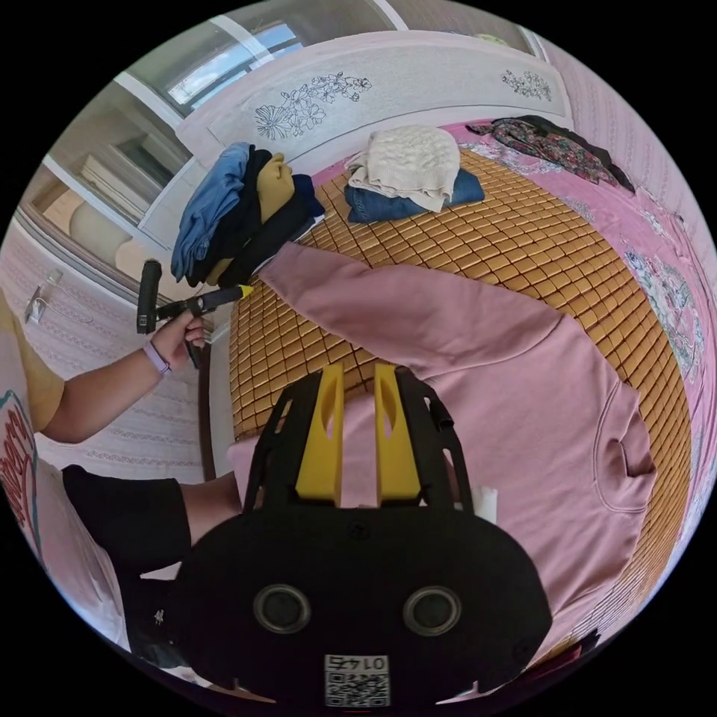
Of the two, the point at (314, 449) and the point at (364, 190), which is closest to the camera?
point at (314, 449)
In this picture, how far from the camera is the point at (463, 285), in m? No need to be exact. Number only.
0.26
I need to know: is the bamboo mat located at (521, 225) over 0.6 meters from the camera? Answer "NOT_FOUND" if you can't see it.
no
